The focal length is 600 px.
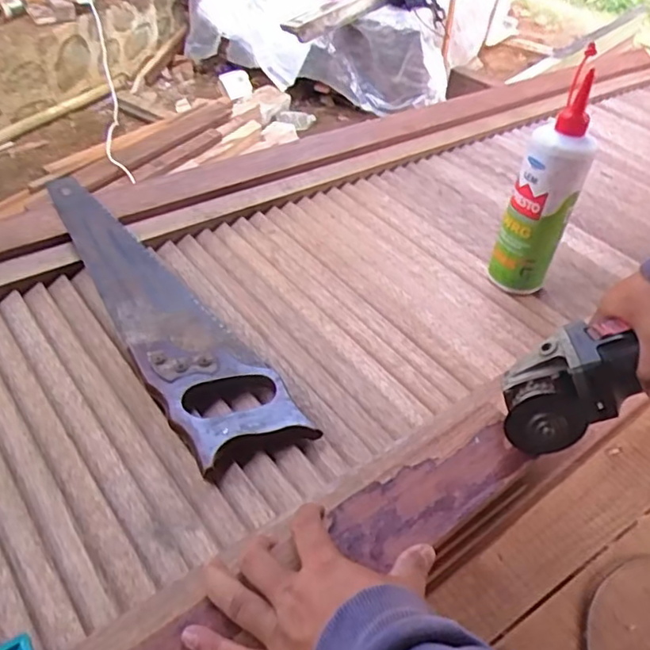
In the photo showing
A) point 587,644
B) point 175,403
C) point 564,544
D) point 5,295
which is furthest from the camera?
point 564,544

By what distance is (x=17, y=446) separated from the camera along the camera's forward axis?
50.0 cm

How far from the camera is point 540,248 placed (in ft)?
2.153

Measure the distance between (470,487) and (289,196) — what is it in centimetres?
47.3

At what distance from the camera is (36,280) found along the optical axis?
25.15 inches

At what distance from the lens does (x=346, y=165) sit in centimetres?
85.6

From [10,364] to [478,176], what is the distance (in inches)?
26.39

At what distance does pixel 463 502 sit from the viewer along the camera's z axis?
0.448m

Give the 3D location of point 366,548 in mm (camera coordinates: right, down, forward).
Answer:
(28, 153, 413)

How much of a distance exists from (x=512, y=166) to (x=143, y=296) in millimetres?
597

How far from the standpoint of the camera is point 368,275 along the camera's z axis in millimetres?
707

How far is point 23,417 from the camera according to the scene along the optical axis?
52.5 centimetres

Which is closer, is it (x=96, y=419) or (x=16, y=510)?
(x=16, y=510)

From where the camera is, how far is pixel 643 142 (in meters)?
1.011

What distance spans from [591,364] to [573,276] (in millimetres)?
310

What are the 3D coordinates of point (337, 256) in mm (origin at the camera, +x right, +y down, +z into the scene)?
(15, -83, 729)

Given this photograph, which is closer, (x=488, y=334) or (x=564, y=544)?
(x=488, y=334)

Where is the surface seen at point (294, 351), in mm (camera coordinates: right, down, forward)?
(-31, 27, 610)

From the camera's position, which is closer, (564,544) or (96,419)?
(96,419)

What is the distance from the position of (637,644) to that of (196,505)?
0.785 meters

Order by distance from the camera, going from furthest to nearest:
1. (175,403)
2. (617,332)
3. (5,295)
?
1. (5,295)
2. (175,403)
3. (617,332)

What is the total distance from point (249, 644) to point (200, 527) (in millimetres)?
121

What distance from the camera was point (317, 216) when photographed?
78.4 centimetres
